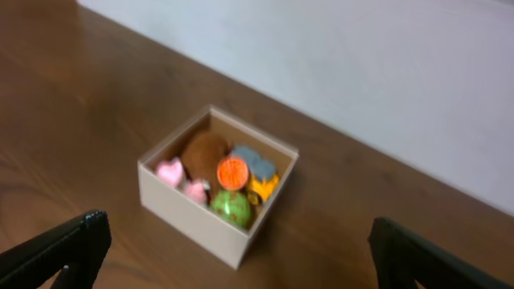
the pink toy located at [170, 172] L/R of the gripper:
left
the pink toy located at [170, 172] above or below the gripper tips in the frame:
above
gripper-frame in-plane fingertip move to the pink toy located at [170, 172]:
4.1 inches left, 6.3 inches down
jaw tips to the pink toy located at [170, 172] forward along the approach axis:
11.4 inches
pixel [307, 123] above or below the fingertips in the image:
above
